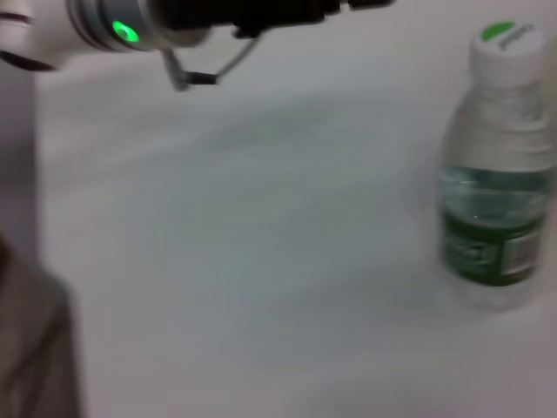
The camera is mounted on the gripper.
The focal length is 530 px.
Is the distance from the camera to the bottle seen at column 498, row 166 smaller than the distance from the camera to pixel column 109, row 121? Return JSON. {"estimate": true}
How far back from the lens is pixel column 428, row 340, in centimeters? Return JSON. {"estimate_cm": 33.5}
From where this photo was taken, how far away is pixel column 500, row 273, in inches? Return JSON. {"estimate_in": 12.6}
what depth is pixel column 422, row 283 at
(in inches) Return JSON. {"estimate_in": 14.4}
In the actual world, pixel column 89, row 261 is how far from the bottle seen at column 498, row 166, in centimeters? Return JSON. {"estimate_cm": 33.0}
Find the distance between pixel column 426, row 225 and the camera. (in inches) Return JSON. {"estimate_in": 15.8}
